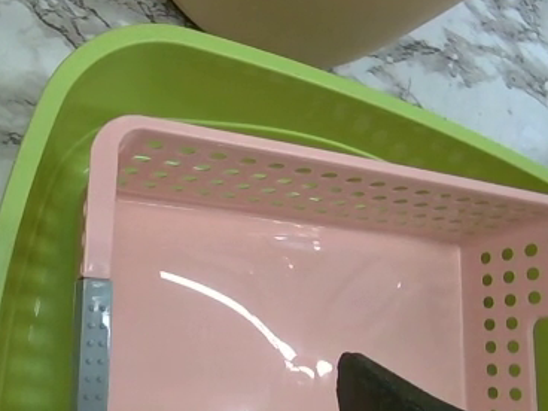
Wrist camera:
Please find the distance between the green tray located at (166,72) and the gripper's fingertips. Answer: The green tray located at (166,72) is located 15.9cm from the end effector's fingertips.
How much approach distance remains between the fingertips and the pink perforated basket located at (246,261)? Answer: The forward distance from the fingertips along the tool axis to the pink perforated basket located at (246,261) is 14.9cm.
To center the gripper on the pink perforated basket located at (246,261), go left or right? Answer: With respect to the fingers, the pink perforated basket located at (246,261) is located on the right.
